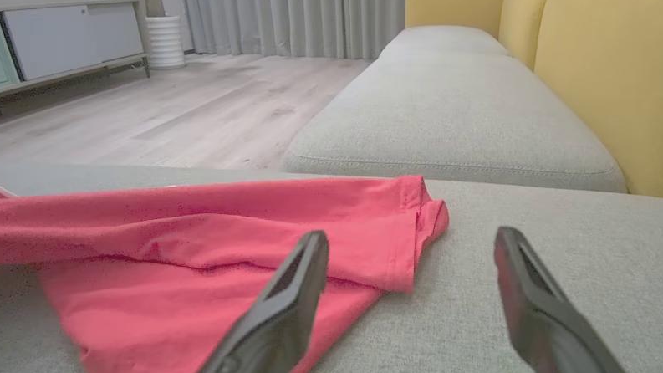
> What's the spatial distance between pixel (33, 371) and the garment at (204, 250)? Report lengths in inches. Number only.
4.2
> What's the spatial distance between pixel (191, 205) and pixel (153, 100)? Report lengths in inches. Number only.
93.8
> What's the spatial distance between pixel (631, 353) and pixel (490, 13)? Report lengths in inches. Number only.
107.0
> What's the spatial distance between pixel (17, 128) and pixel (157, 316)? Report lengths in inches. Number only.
90.6
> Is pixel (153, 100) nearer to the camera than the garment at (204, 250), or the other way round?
garment at (204, 250)
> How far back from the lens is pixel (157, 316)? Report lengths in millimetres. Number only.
238
